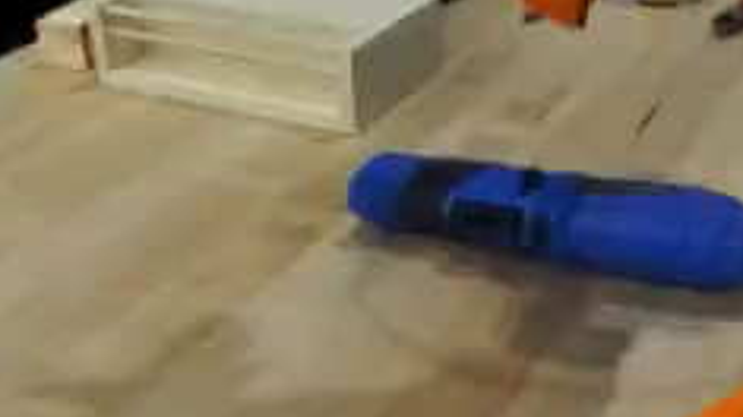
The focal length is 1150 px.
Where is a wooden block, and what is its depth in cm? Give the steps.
Pixel: (286, 45)
Edges: (100, 16), (434, 70)
Size in pixels = √((434 - 100)² + (70 - 16)²) = 338 px
Real size ≈ 20.8 cm
Depth = focal length · real size / size in pixels = 1150 · 20.8 / 338 = 70.8 cm
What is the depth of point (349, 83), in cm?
65.4
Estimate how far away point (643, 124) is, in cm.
69.2
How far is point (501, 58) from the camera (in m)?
0.78
